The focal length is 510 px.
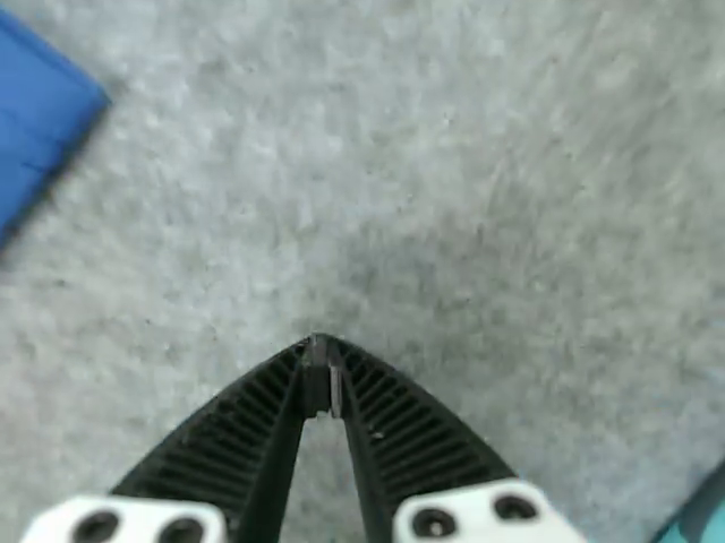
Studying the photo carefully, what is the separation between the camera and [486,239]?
11.2cm

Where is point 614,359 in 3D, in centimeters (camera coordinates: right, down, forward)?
(6.4, 2.2, 12.5)

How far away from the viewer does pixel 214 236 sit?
0.108 metres

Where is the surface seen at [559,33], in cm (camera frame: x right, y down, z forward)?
(3.9, -4.4, 9.7)

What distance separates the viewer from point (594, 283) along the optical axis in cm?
11.7

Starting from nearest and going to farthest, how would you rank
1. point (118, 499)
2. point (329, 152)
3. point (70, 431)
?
1. point (118, 499)
2. point (329, 152)
3. point (70, 431)

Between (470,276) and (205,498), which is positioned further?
(470,276)

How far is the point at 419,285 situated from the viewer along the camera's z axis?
11.5 cm

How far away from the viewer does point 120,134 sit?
99mm

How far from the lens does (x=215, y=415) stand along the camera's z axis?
9.5 cm

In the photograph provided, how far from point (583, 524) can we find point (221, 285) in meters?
0.119

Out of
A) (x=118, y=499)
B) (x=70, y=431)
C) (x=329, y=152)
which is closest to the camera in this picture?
(x=118, y=499)

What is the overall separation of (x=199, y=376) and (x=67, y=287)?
0.034 m

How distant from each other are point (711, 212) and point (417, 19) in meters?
0.076

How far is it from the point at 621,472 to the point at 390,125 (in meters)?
0.111

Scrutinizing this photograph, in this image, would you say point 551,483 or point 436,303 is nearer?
point 436,303

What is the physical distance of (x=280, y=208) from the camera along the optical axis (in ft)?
0.349

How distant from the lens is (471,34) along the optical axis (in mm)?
96

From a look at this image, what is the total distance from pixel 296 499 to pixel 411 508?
0.233 feet

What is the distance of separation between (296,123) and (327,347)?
4.9 centimetres

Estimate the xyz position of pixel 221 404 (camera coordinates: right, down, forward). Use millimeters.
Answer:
(-24, 26, 97)

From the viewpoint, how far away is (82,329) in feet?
0.373

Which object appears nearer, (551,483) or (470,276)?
(470,276)
